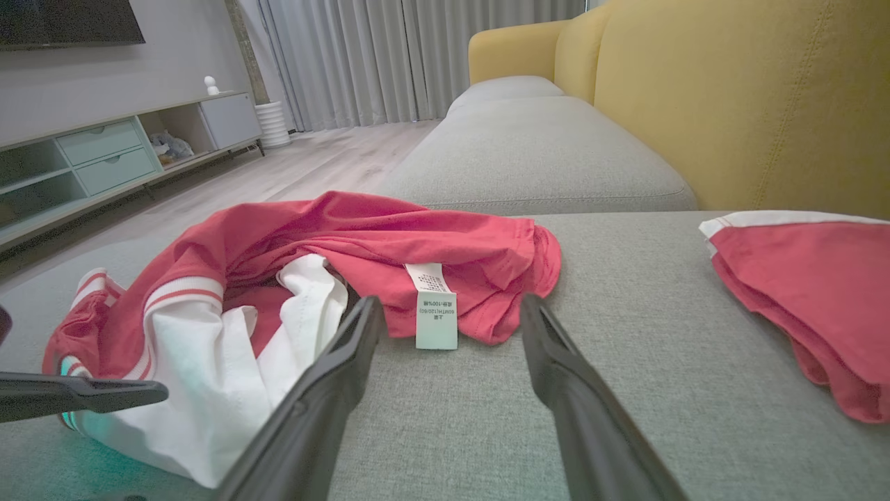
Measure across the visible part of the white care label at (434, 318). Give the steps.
Actual size: about 5.5 cm
Opposite edges: (428, 264), (439, 349)
Size in the image = sqrt((439 - 428)^2 + (349 - 264)^2) = 86 px
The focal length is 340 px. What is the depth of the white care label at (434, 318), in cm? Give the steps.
Distance = focal length * actual size / size in the image = 340 * 5.5 / 86 = 21.7 cm
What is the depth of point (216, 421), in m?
0.15
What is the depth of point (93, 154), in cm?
160.3
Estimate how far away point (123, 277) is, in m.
0.35
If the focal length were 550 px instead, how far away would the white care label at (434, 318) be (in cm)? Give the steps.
Distance = focal length * actual size / size in the image = 550 * 5.5 / 86 = 35.2 cm
